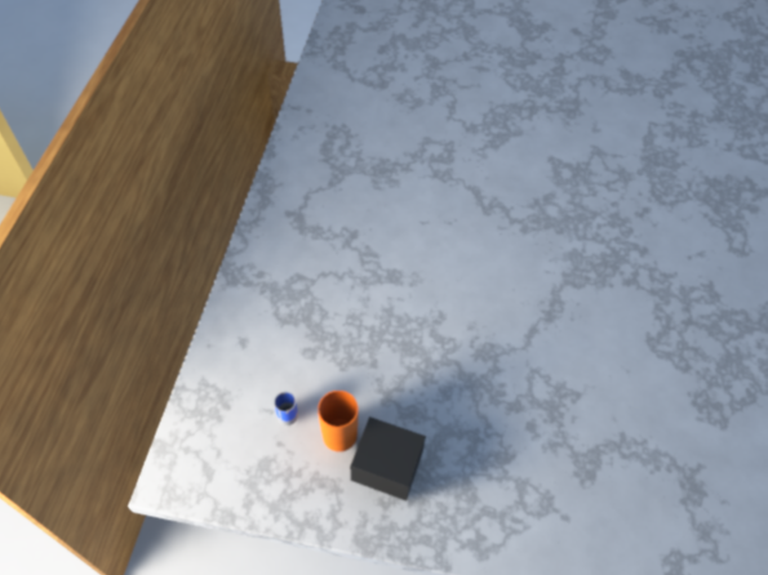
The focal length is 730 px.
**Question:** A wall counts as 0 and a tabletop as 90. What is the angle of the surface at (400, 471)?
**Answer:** 90 deg

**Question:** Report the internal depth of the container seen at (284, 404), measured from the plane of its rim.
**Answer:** 50 millimetres

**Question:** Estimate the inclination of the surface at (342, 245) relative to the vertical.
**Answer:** 90 deg

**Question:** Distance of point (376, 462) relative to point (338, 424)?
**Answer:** 117 millimetres

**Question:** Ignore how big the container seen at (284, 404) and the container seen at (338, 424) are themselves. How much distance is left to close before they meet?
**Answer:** 44 millimetres

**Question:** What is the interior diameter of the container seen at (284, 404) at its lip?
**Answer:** 31 millimetres

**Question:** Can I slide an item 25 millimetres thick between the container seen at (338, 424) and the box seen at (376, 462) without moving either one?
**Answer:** no

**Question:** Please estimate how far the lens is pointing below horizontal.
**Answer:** 57 deg

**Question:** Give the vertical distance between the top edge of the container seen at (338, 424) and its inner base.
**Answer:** 97 millimetres

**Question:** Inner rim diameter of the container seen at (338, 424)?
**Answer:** 55 millimetres

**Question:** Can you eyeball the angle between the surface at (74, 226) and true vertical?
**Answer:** 0 deg

